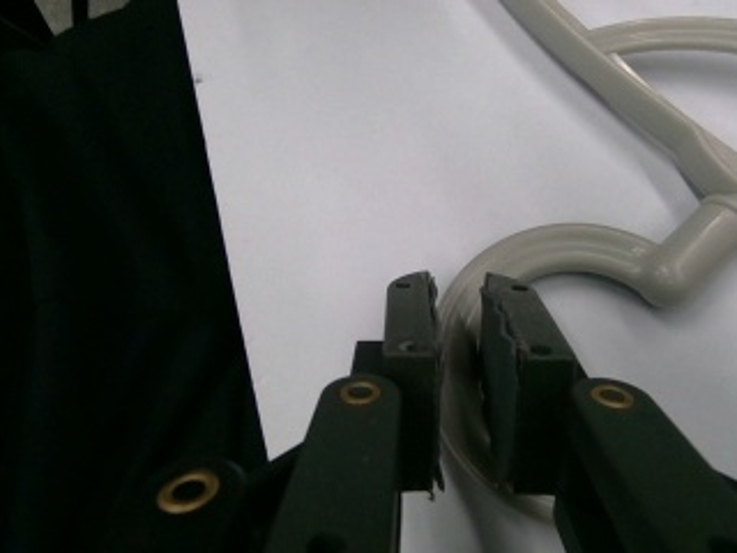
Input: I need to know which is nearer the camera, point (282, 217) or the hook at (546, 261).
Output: The hook at (546, 261), it seems.
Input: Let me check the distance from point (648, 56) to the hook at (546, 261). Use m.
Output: I get 0.080 m.
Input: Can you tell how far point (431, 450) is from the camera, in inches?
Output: 2.8 in.
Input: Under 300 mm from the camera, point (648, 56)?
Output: Yep.
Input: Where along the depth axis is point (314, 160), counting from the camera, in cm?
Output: Close to 14.4 cm.
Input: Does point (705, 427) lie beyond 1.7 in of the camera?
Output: Yep.
